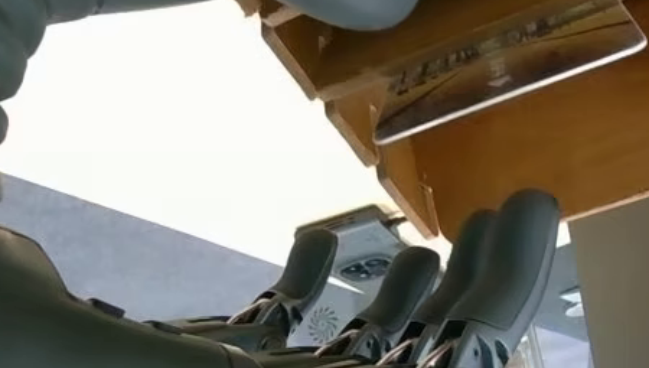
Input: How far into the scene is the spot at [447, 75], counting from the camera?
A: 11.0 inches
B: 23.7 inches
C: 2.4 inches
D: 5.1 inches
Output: D
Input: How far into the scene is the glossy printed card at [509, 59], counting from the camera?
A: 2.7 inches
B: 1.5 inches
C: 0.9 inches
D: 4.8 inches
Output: D
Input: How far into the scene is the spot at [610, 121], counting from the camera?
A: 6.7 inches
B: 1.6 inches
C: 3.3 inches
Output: A
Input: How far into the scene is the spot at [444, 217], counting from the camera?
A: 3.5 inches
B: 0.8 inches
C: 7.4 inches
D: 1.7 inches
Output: C
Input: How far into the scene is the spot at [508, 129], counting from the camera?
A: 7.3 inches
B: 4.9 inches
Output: A
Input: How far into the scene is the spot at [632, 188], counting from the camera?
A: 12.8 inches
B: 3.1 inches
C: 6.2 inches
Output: C
